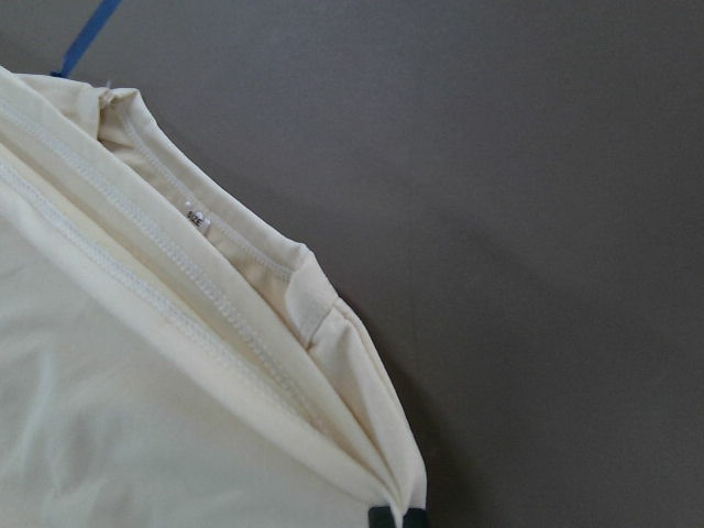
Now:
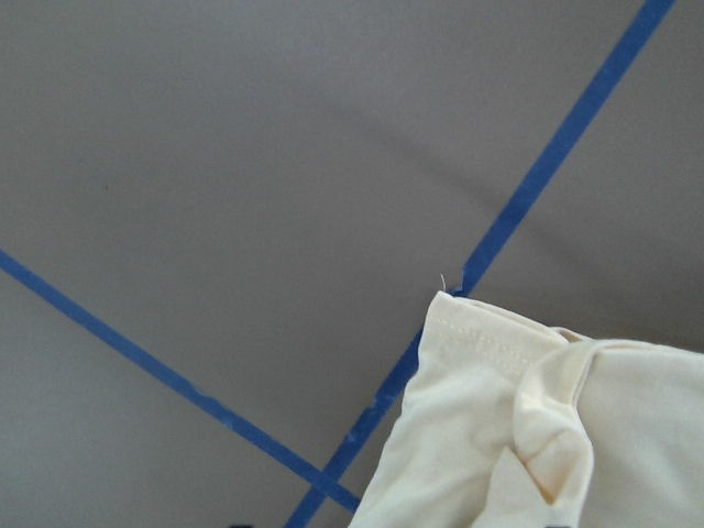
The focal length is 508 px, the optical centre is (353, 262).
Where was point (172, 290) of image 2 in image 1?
out of view
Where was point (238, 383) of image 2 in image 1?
out of view
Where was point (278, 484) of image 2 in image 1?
out of view
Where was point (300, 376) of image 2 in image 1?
out of view
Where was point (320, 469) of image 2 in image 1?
out of view
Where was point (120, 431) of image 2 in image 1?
out of view
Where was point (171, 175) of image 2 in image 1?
out of view
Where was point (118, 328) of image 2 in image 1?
out of view
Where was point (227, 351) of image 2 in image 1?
out of view
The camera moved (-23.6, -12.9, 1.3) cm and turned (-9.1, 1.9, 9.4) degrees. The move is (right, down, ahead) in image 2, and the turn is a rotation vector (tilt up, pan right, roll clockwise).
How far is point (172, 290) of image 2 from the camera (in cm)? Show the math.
In image 1: out of view, so can't triangulate
Depth ~ 27.3 cm
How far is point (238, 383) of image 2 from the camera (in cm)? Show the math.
In image 1: out of view, so can't triangulate
Depth ~ 27.0 cm
